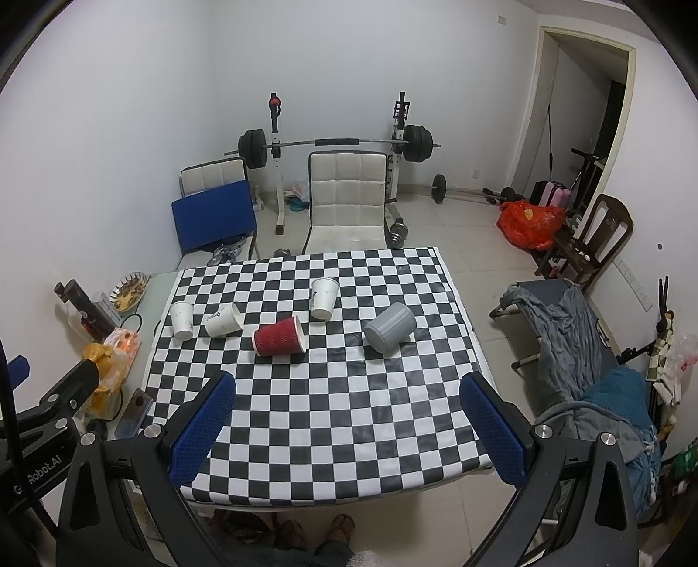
- the point at (504, 207) distance to camera: 228 cm
- Distance (the point at (150, 356), the point at (528, 167)): 362 cm
- distance the point at (391, 135) to the point at (383, 173): 120 cm
- nearest pick (the point at (273, 404), the point at (313, 330)): the point at (273, 404)
- far object the point at (150, 356) vs the point at (391, 135): the point at (391, 135)
- the point at (528, 167) camera depth: 239 cm
- the point at (383, 173) camera depth: 129 cm
